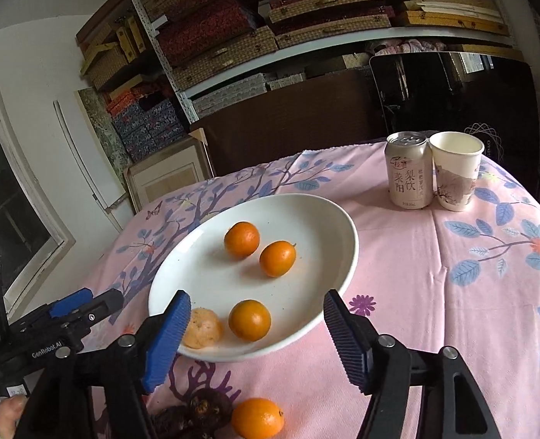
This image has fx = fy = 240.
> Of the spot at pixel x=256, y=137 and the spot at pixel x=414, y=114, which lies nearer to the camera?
The spot at pixel x=414, y=114
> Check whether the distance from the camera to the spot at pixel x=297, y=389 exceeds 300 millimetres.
No
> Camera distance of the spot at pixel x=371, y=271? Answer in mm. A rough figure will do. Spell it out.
Two hundred twenty-five millimetres
